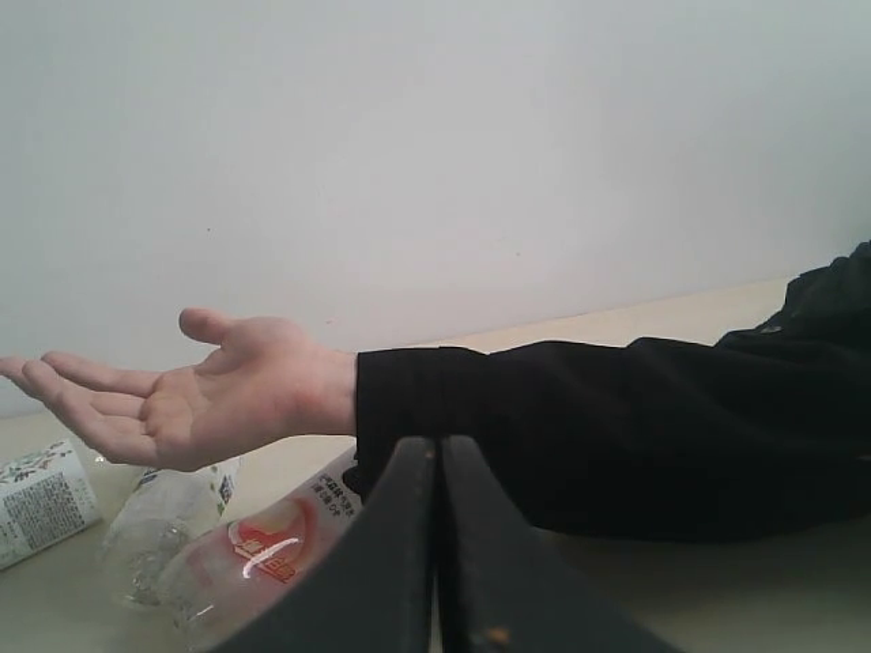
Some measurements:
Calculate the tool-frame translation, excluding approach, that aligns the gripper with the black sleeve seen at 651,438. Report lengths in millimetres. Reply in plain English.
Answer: The alignment correction needed for the black sleeve seen at 651,438 in gripper coordinates is 94 mm to the right and 84 mm down.
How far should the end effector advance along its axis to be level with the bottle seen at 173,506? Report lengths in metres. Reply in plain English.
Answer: To be level with the bottle seen at 173,506, the gripper must still advance 0.239 m.
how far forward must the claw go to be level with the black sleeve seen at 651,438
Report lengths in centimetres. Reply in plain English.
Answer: Counting only the direction the gripper points, the black sleeve seen at 651,438 is ahead of the jaw tips by 14.9 cm.
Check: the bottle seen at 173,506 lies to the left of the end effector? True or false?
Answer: true
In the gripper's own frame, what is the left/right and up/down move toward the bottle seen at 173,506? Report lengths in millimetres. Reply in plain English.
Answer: Aligning the claw with the bottle seen at 173,506 in the gripper's own frame takes 156 mm to the left and 185 mm down.
